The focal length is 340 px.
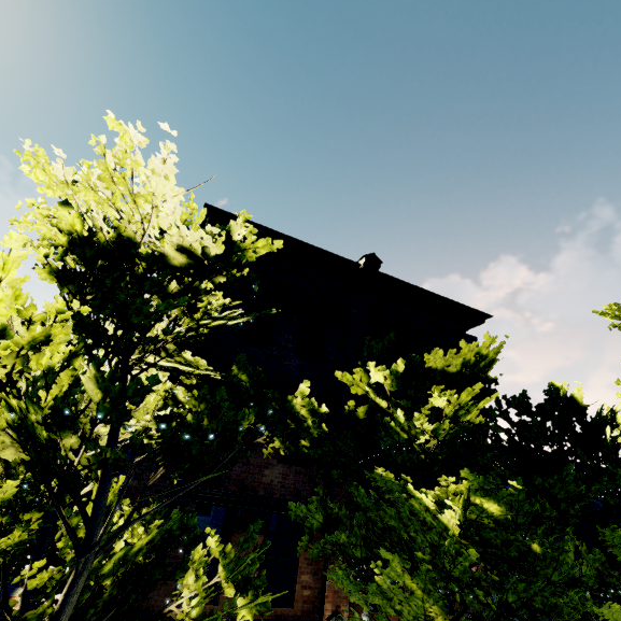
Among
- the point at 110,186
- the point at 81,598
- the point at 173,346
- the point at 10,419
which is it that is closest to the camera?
the point at 10,419

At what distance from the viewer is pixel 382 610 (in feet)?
19.0

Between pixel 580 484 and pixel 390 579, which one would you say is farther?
pixel 580 484

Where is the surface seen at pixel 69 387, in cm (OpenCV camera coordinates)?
(-297, 95, 423)

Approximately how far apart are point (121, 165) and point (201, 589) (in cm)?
521

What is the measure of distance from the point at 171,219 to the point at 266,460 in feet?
23.9

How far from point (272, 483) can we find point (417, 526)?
14.6ft

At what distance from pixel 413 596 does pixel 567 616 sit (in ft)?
8.26

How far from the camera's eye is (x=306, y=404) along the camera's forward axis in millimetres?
6059

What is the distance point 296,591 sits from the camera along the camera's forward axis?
8.44 metres

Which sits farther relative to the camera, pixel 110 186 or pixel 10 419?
pixel 110 186

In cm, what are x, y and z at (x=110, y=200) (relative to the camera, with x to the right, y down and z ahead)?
(-241, -132, 409)

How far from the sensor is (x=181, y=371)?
598 centimetres

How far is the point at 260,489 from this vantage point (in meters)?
8.92

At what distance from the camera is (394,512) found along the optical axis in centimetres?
601

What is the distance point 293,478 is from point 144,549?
4.62 meters

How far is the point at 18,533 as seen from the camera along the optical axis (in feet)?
12.9

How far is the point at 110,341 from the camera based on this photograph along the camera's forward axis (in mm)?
4522

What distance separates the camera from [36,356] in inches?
117

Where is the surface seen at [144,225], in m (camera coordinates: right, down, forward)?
(-2.02, -1.04, 4.16)

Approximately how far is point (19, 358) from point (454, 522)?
572 cm

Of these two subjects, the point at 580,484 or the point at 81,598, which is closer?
the point at 81,598

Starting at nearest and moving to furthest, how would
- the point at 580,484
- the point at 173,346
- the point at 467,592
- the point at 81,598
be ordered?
the point at 81,598, the point at 467,592, the point at 580,484, the point at 173,346
